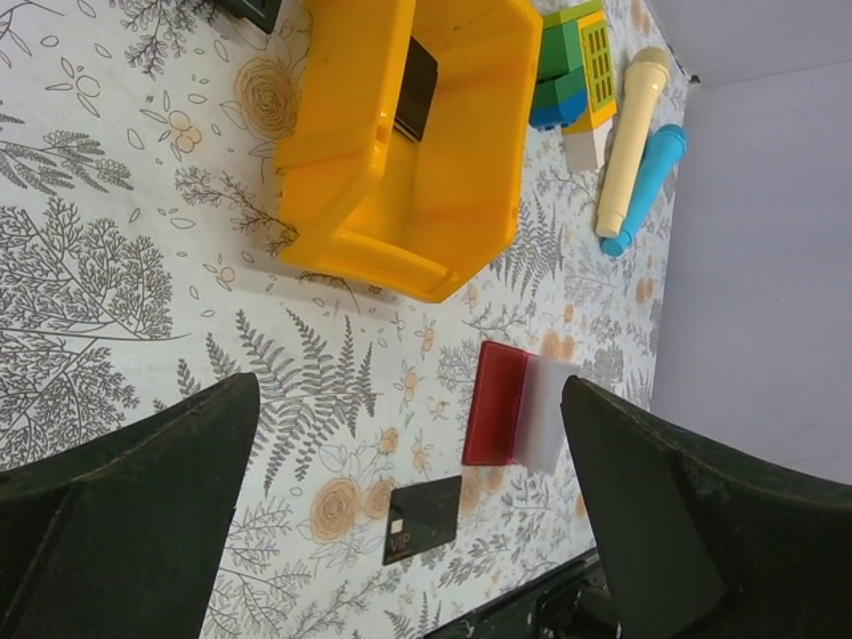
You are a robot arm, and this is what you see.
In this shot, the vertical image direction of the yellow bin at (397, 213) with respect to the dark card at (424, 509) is up.
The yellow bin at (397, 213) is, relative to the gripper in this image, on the left.
